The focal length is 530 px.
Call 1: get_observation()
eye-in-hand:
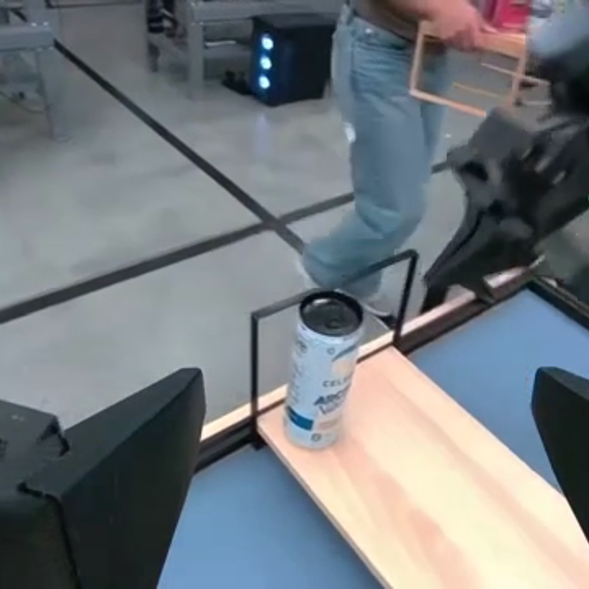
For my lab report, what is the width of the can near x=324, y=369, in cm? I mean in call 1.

About 5.4 centimetres.

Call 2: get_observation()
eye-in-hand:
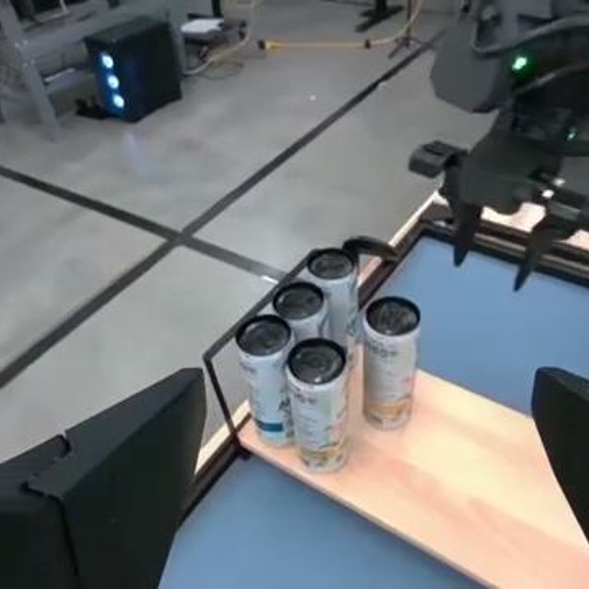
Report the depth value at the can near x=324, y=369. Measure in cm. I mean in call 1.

43.9 centimetres, roughly.

